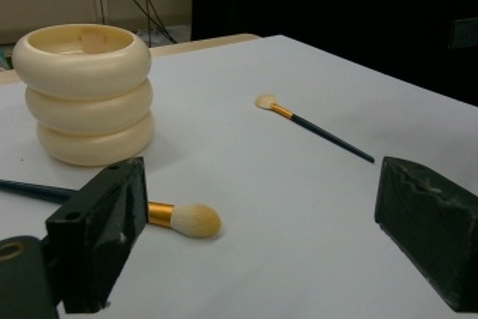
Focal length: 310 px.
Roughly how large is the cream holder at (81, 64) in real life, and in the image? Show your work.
Actual size ≈ 13.0 cm
Opposite edges: (80, 24), (86, 166)
Size in pixels = √((86 - 80)² + (166 - 24)²) = 142 px
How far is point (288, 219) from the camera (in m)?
0.246
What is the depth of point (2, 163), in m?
0.256
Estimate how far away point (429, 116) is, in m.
0.431
